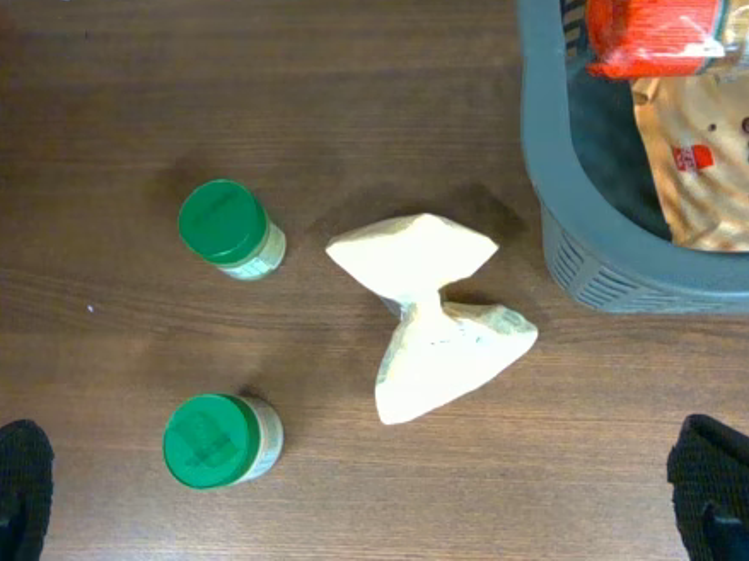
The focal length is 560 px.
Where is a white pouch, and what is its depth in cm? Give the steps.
Pixel: (406, 254)
Endpoints: (406, 217), (465, 393)
Size in pixels = √((465 - 406)² + (393 - 217)²) = 186 px
Real size ≈ 14.6 cm
Distance from the camera = focal length × real size / size in pixels = 560 × 14.6 / 186 = 44.0 cm
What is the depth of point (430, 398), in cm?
43.0
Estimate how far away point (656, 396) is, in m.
0.443
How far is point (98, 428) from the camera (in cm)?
49.4
